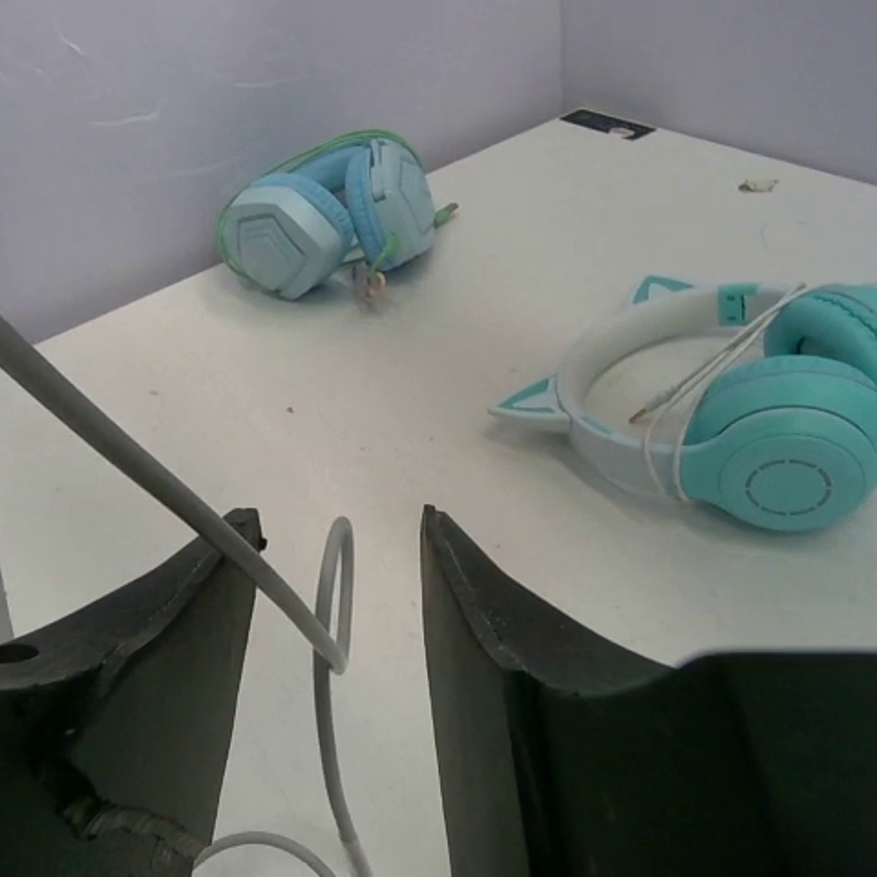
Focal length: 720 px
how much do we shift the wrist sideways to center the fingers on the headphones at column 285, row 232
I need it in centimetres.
left by 5.6 cm
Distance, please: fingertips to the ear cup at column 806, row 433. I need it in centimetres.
24.7 cm
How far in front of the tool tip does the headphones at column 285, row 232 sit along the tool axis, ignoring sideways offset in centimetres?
37.7 cm
